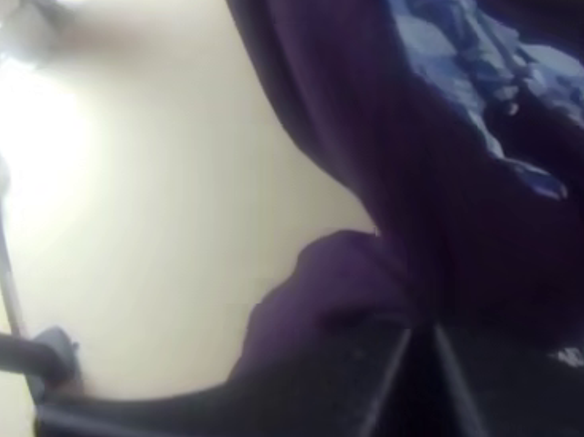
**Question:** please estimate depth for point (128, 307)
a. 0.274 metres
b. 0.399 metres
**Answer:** b

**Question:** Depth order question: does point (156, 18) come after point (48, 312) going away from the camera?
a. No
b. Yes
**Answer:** b

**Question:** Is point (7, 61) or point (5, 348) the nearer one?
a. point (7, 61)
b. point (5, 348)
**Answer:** b

